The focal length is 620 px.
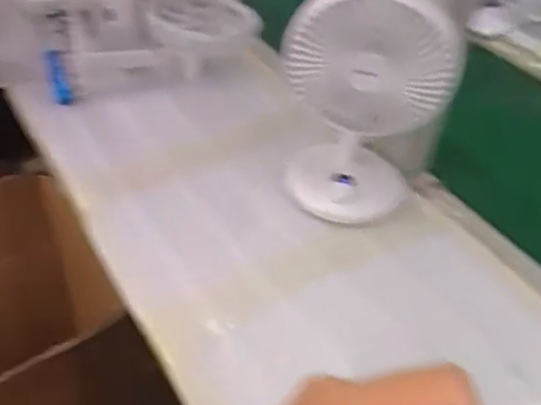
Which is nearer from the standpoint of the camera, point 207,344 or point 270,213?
point 207,344

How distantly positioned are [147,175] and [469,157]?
0.415 metres

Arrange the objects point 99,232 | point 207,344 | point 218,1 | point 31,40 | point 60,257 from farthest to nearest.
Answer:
point 60,257 > point 218,1 > point 31,40 > point 99,232 > point 207,344

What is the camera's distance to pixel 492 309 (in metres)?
0.541

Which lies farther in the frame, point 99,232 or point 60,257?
point 60,257

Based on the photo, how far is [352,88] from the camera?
1.663 ft

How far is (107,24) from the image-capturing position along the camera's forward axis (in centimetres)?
75.9

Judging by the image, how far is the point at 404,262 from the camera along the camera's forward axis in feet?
1.858

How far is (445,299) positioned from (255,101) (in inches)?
13.42

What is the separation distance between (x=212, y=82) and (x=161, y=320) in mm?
383

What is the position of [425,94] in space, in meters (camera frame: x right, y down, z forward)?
(0.124, -0.087, 0.499)

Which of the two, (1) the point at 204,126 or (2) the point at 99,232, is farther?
(1) the point at 204,126

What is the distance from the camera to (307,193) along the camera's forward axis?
569mm

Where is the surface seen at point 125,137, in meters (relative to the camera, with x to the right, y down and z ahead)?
(-0.173, -0.077, 0.735)

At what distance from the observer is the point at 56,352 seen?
29.45 inches

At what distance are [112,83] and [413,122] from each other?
39.8 centimetres

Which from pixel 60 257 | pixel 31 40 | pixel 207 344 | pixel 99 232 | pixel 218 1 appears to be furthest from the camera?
pixel 60 257

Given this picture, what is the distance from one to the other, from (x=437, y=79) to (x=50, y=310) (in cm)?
87.4

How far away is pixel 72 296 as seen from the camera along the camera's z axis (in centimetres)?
110.1

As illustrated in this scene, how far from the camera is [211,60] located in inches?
29.63

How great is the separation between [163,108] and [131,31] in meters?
0.103

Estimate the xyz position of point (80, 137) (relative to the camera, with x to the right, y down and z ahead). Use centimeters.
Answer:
(-22.6, -7.7, 72.9)

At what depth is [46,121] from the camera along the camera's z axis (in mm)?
712
